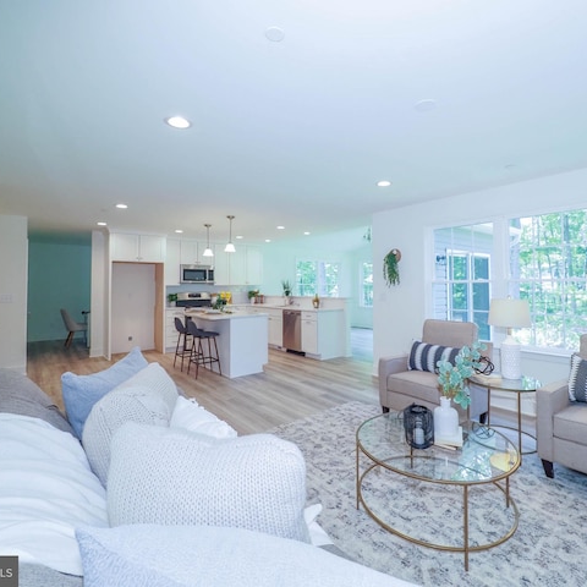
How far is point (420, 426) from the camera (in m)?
2.10
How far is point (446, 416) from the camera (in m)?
2.16
